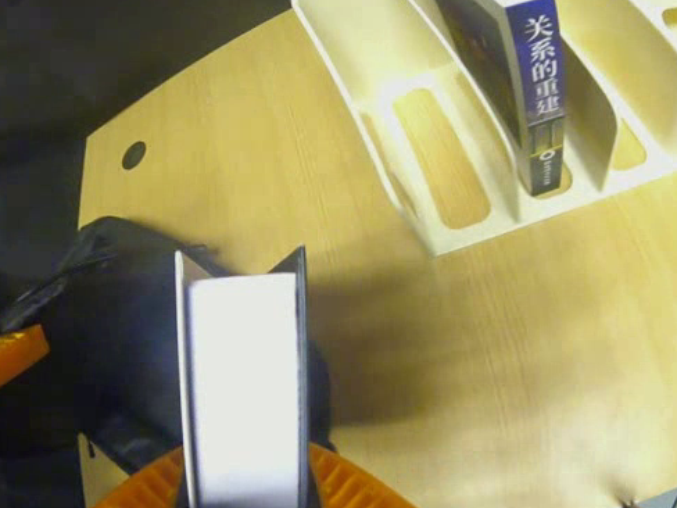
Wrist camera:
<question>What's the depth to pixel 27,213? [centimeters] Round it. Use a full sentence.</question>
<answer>Relative to the camera, pixel 27,213 sits at a depth of 83 centimeters.</answer>
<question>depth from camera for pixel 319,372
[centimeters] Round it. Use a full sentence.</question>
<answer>The z-distance from the camera to pixel 319,372 is 41 centimeters.</answer>
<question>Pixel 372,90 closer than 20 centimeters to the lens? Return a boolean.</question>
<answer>False</answer>
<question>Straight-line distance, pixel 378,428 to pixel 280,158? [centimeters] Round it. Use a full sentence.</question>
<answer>The real-world distance between pixel 378,428 and pixel 280,158 is approximately 36 centimeters.</answer>
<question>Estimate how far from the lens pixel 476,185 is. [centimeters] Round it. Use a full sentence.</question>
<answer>From the viewpoint of this photo, pixel 476,185 is 41 centimeters away.</answer>
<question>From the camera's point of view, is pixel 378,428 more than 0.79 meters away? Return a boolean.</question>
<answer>False</answer>
